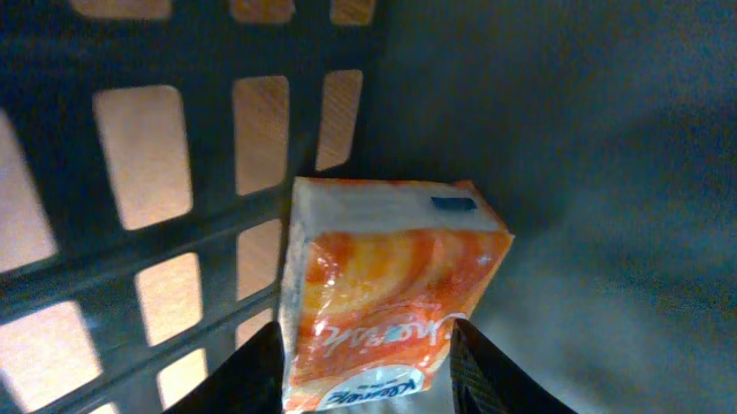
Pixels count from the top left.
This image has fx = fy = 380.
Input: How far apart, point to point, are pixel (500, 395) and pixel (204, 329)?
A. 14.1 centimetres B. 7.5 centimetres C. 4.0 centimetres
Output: B. 7.5 centimetres
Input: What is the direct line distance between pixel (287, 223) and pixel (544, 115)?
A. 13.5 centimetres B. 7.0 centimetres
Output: B. 7.0 centimetres
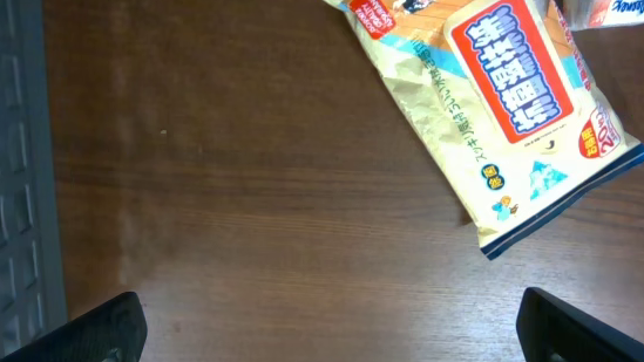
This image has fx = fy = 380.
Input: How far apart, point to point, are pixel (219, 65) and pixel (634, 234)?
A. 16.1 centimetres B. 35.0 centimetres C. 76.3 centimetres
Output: B. 35.0 centimetres
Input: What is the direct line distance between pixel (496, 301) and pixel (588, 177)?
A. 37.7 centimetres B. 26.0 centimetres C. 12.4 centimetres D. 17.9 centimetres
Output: C. 12.4 centimetres
